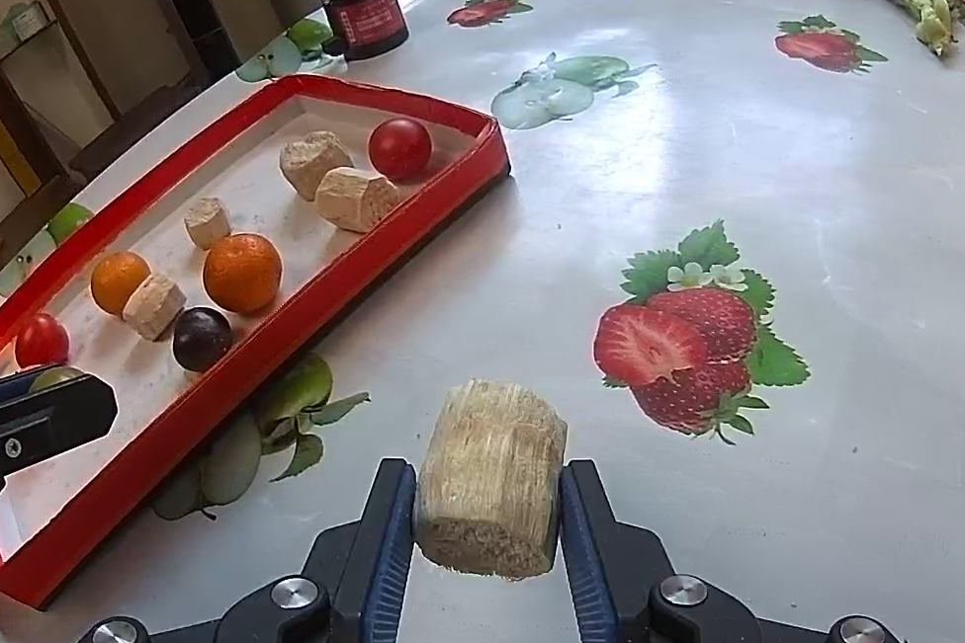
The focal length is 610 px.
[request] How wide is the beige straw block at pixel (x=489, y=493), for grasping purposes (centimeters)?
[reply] 3
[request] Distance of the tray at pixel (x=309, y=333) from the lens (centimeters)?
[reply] 23
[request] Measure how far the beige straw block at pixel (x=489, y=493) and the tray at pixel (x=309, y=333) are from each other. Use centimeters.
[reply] 14
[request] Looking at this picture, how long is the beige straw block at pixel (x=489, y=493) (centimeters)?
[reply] 4
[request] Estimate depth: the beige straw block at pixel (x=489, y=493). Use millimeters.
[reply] 109
